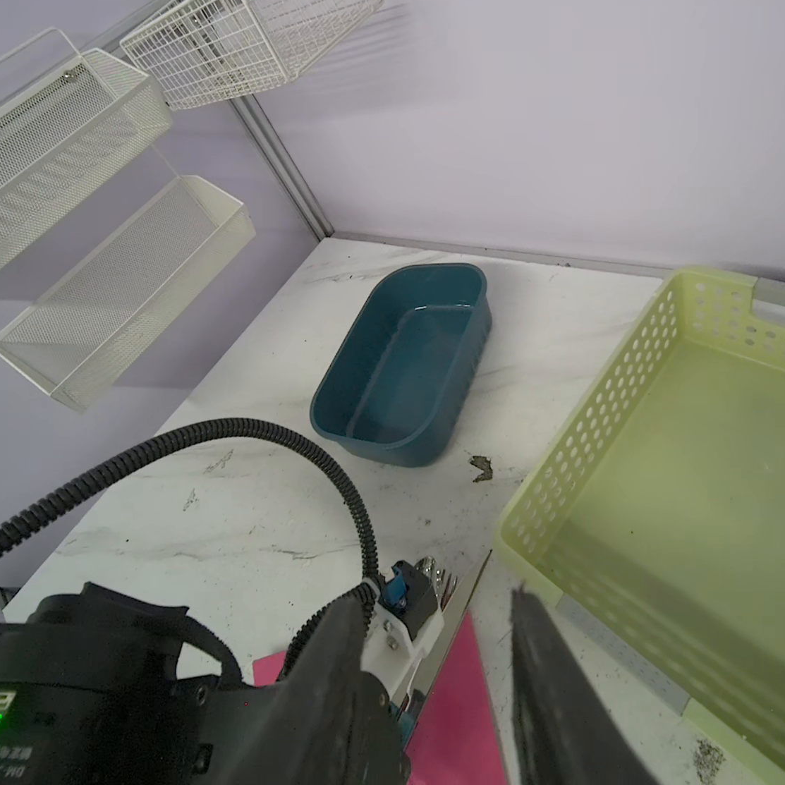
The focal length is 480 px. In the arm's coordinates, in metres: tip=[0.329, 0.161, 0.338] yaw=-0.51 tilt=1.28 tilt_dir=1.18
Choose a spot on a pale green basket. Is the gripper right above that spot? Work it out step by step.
Pale green basket: pixel (740, 501)
Where the gripper would land: (609, 782)
Offset right in the picture ≈ 0.141 m
Offset up in the picture ≈ 0.150 m
Picture right, in the arm's axes = (cos(yaw), sin(yaw)) = (cos(-0.51), sin(-0.51)) = (0.873, -0.488)
Picture up, in the arm's axes = (-sin(yaw), cos(yaw)) = (0.488, 0.873)
Move = offset right * picture right + offset up * picture up = 0.141 * (0.873, -0.488) + 0.150 * (0.488, 0.873) = (0.196, 0.062) m
Target = tip + move = (0.329, 0.161) + (0.196, 0.062) = (0.525, 0.223) m
Length of the move = sqrt(0.196^2 + 0.062^2) = 0.206 m
Lined up (within 0.02 m)? 0.206 >= 0.02, so no
